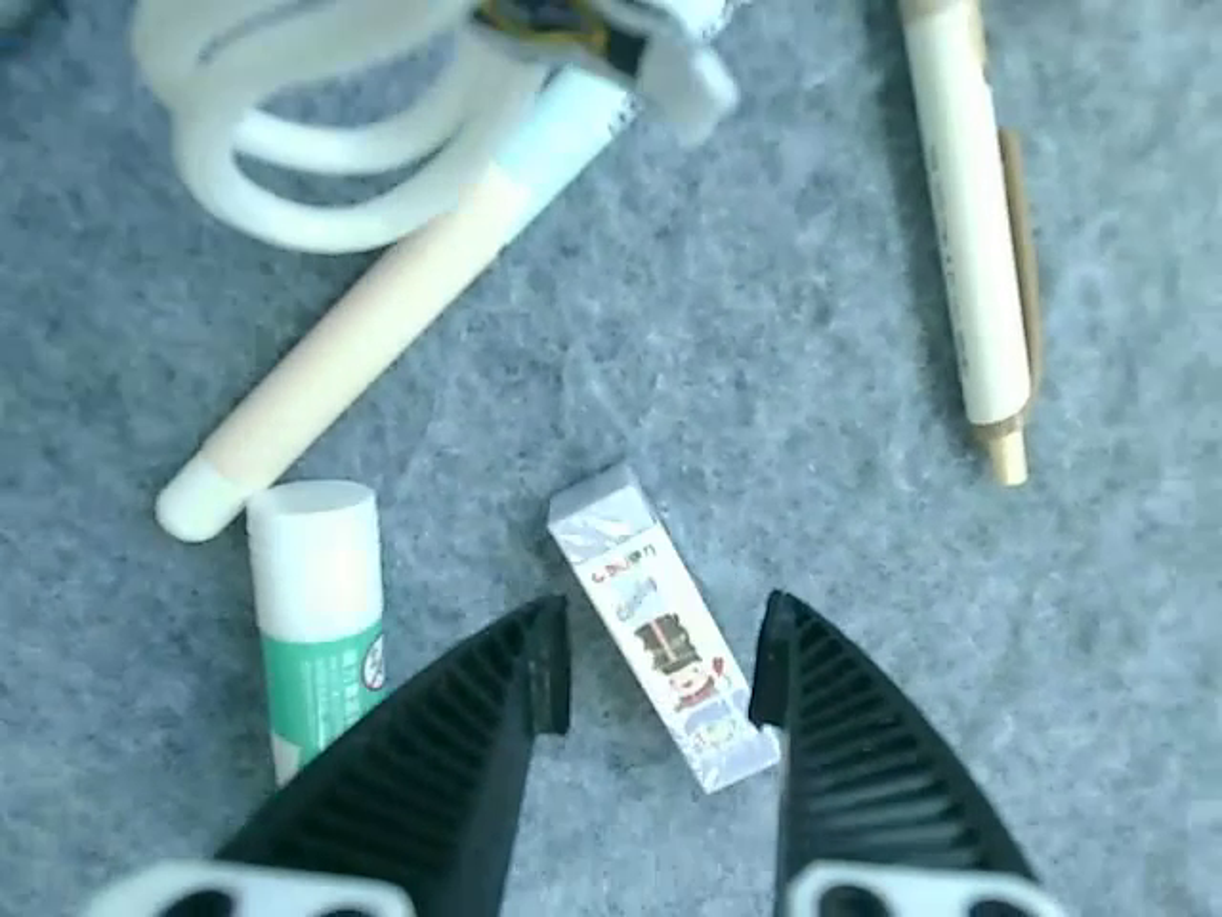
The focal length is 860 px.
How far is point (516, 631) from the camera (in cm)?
11.8
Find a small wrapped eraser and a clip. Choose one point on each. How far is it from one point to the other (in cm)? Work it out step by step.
Small wrapped eraser: pixel (667, 656), depth ≈ 14.7 cm
Clip: pixel (1020, 249), depth ≈ 14.2 cm
Gap in the image plane ≈ 8.9 cm
Depth gap = 14.7 − 14.2 = 0.5 cm
Straight-line distance = √(gap in the image plane² + depth gap²) = √(8.9² + 0.5²) = 8.9 cm
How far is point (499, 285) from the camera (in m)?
0.142
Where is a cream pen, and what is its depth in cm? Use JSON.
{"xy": [365, 335], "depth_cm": 13.3}
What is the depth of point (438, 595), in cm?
15.6
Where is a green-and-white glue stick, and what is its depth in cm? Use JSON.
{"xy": [316, 608], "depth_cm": 13.6}
